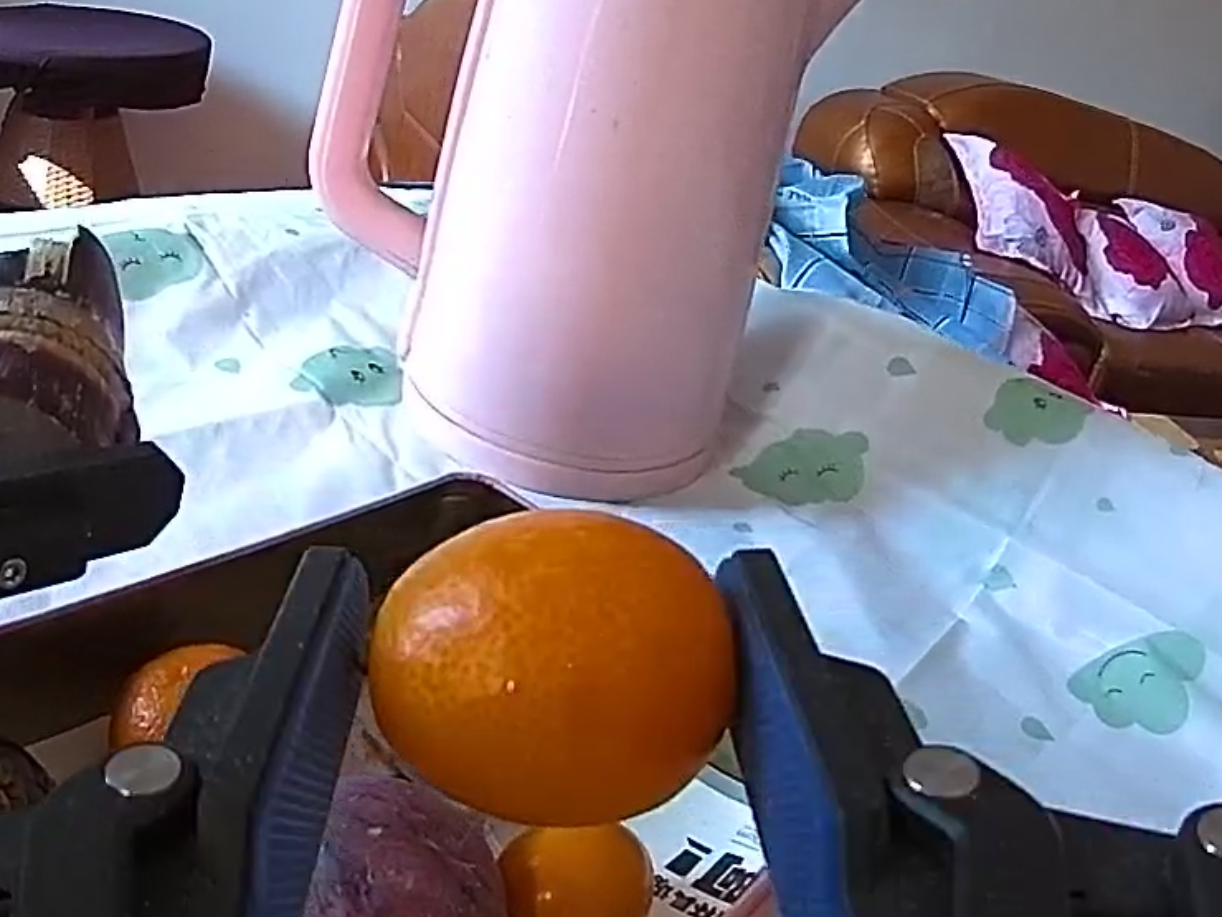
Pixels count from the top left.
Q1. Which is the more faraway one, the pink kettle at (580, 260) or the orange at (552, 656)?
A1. In this photo, of the pink kettle at (580, 260) and the orange at (552, 656), the more distant one is the pink kettle.

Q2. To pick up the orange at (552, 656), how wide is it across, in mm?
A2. A grasp on the orange at (552, 656) requires a jaw opening of about 38 mm.

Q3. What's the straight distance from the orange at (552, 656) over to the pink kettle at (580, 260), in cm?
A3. Measured point to point, the orange at (552, 656) and the pink kettle at (580, 260) are 28 cm apart.

